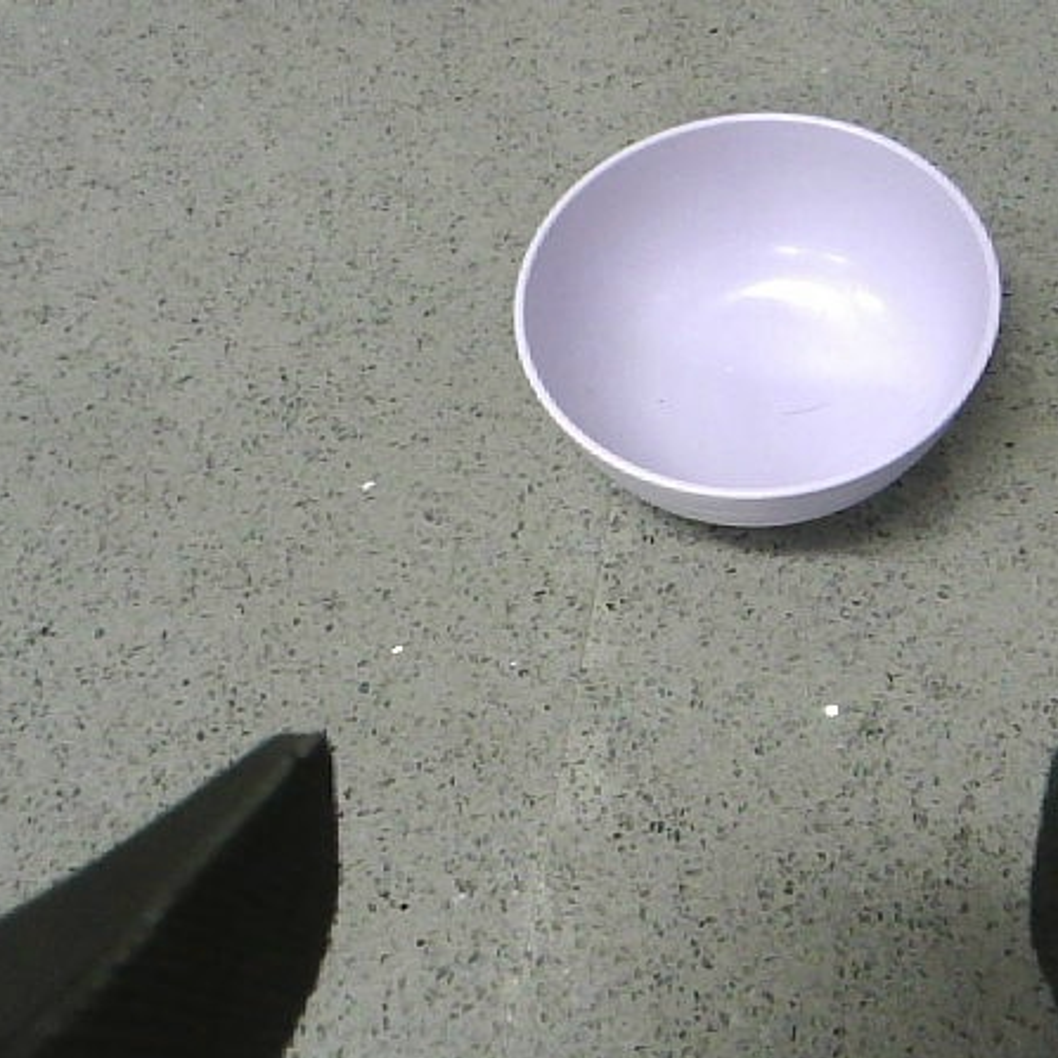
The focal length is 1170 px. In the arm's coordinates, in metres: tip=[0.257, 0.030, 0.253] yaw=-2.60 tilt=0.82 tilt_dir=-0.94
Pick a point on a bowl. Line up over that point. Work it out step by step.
Bowl: pixel (758, 301)
Where the gripper would land: (740, 982)
Error right in the picture ~ 0.006 m
Error up in the picture ~ 0.203 m
Picture right, in the arm's axes = (cos(yaw), sin(yaw)) = (cos(-2.60), sin(-2.60)) = (-0.857, -0.516)
Picture up, in the arm's axes = (-sin(yaw), cos(yaw)) = (0.516, -0.857)
Move = error right * picture right + error up * picture up = 0.006 * (-0.857, -0.516) + 0.203 * (0.516, -0.857) = (0.100, -0.177) m
Goal = tip + move = (0.257, 0.030) + (0.100, -0.177) = (0.357, -0.147) m
Distance to move = sqrt(0.100**2 + (-0.177)**2) = 0.203 m
Lined up before moving (within 0.02 m)? 0.203 >= 0.02, so no
